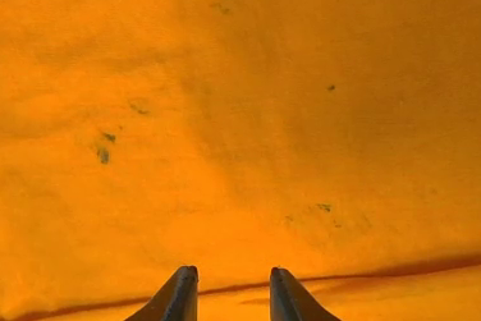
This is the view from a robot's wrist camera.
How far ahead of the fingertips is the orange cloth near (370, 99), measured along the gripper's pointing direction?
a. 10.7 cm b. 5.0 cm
b. 5.0 cm
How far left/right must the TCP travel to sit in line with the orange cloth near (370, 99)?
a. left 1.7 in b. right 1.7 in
b. right 1.7 in
